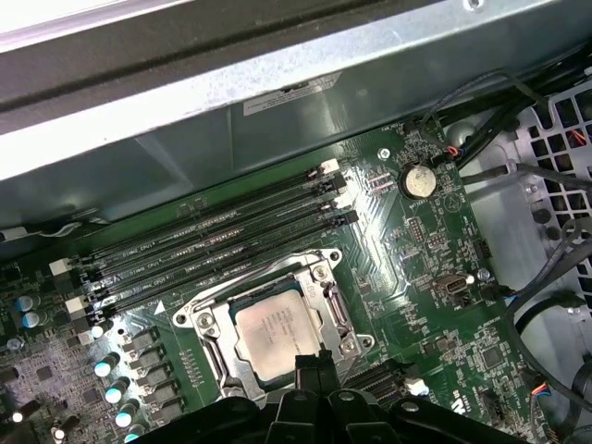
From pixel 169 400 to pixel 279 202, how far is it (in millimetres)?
124

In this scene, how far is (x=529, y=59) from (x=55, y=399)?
31.8cm

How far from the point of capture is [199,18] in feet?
0.201

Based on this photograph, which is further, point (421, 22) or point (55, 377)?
point (55, 377)

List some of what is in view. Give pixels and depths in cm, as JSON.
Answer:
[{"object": "cpu cover", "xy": [199, 320], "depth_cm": 20.0}]

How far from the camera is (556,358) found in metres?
0.257

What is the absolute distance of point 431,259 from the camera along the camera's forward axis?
23.0cm

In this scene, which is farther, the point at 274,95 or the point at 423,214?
the point at 423,214

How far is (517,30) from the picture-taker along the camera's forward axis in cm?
13.8

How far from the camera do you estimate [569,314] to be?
259 mm

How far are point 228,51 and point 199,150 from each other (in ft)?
0.227

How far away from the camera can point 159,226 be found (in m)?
0.202

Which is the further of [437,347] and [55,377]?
[437,347]

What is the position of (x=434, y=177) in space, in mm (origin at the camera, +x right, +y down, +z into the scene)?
(86, -30, 224)

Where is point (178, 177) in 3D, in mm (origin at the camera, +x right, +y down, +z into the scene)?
(-49, -21, 158)

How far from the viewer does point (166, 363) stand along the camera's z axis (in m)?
0.202

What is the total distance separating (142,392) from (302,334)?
0.305ft

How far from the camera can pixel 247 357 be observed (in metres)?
0.204
